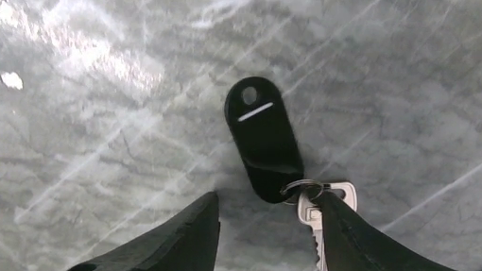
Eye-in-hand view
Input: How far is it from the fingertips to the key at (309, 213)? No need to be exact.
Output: 2 cm
